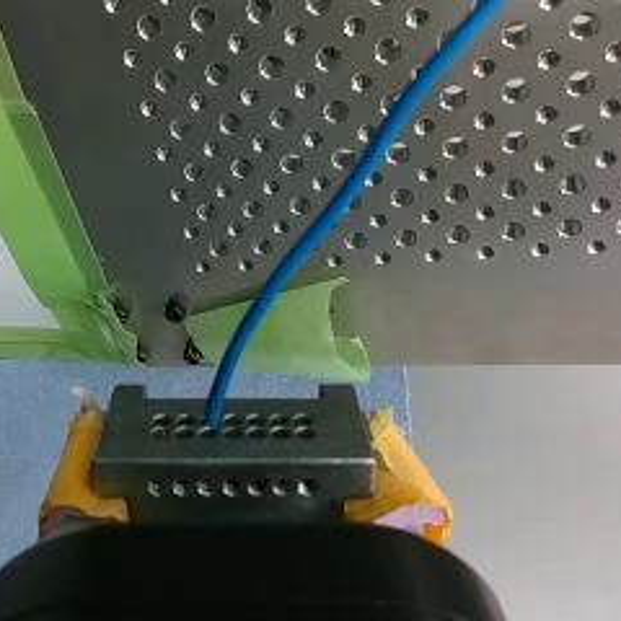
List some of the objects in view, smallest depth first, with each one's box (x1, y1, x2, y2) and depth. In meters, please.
1. green tape: [186, 279, 370, 380], 0.368 m
2. black screw: [166, 295, 189, 323], 0.380 m

